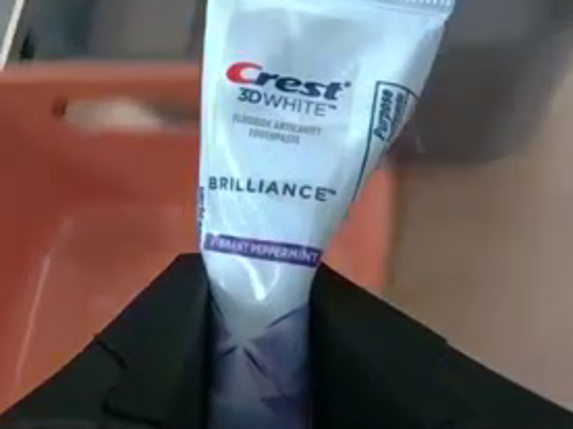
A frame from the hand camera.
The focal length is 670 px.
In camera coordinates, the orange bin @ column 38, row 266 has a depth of 9 inches.
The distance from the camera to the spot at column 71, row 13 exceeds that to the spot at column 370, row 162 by 6 inches.
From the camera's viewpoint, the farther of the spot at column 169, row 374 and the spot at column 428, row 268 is the spot at column 428, row 268.
